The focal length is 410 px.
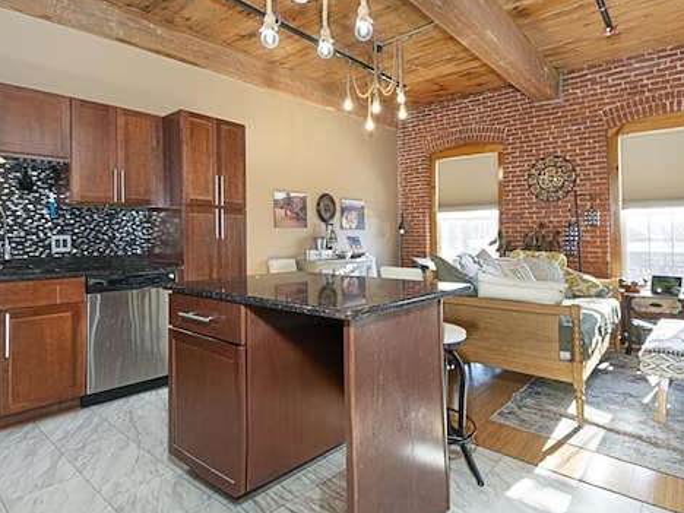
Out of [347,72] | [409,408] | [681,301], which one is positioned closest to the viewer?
[409,408]

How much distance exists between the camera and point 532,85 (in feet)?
14.4

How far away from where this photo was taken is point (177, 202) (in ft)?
11.4

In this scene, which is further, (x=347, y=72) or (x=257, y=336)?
(x=347, y=72)

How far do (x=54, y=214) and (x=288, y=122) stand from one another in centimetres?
258

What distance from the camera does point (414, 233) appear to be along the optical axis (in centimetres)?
640

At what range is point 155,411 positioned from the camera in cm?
288

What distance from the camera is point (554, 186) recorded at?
4.99 meters

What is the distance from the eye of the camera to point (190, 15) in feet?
11.5

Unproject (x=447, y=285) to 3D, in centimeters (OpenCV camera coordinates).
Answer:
(49, 13, 188)

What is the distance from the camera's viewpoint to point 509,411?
9.27ft

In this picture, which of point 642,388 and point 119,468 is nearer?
point 119,468

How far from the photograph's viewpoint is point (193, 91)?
395 cm

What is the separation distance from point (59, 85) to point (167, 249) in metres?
1.47

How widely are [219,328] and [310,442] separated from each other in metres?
0.80

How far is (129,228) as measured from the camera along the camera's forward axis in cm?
368

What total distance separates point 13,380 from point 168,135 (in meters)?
2.10

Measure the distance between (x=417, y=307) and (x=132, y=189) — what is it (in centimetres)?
273

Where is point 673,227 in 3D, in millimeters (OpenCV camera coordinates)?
(3630, -322, 4461)

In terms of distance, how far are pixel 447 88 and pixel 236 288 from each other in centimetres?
464

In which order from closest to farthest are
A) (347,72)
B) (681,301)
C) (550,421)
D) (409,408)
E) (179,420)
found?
(409,408)
(179,420)
(550,421)
(681,301)
(347,72)

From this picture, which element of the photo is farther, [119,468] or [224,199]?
[224,199]

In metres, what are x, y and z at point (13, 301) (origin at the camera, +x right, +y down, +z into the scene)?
(-2.03, 0.28, 2.61)
